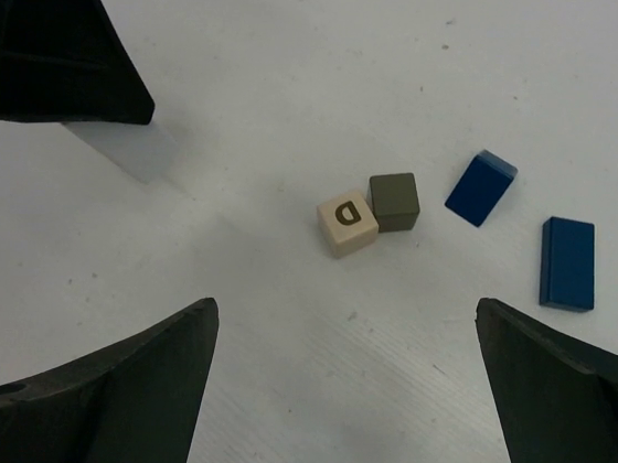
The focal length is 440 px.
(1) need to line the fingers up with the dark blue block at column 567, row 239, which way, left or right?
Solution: Right
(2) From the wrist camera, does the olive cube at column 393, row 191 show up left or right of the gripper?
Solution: Right
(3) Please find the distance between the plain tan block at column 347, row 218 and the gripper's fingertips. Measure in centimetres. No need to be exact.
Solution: 12 cm
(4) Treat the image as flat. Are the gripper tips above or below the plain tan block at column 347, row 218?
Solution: Below
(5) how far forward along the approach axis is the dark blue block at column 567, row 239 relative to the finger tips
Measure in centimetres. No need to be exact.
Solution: 10 cm
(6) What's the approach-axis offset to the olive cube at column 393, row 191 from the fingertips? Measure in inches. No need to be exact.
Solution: 5 in
